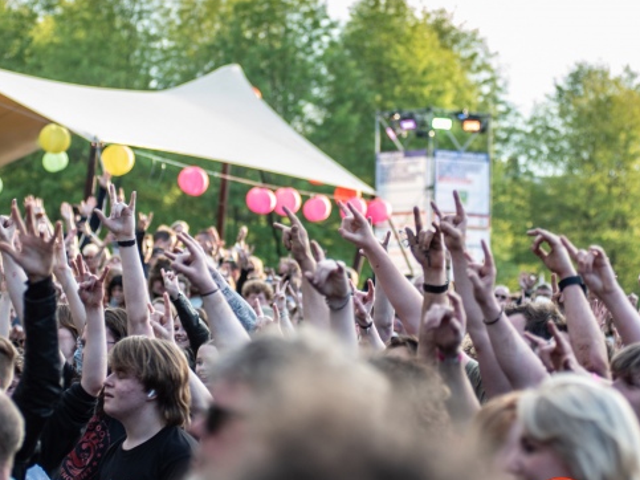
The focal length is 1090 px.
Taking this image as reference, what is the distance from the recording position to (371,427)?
1184 mm

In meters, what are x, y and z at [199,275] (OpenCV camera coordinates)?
(-0.53, 0.16, 4.79)

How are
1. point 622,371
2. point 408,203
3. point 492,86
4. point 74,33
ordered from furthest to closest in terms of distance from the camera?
point 492,86
point 74,33
point 408,203
point 622,371

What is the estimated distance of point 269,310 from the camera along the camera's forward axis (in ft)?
27.7

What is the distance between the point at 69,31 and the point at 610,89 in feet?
66.0

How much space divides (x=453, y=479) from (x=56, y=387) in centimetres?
255

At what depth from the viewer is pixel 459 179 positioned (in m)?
24.2

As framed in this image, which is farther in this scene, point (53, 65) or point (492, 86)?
point (492, 86)

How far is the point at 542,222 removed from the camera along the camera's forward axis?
40.5 meters

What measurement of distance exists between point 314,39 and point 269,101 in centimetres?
246

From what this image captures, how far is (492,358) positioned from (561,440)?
60.9 inches

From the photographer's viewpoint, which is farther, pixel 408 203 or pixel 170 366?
pixel 408 203

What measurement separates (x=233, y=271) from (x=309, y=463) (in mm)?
9857

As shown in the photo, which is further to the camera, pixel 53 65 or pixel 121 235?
pixel 53 65

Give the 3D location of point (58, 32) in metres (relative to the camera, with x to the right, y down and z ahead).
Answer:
(-8.33, -6.62, 34.25)

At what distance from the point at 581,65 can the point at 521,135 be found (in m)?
4.92

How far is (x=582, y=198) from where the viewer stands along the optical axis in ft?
129

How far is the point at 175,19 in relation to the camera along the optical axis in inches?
1460

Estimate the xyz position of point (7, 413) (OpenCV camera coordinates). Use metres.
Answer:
(-0.86, 0.48, 2.97)

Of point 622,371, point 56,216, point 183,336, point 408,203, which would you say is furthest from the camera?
point 56,216

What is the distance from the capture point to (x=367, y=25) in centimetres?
3593

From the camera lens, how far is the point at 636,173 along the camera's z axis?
3948 cm

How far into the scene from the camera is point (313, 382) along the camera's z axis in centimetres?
125
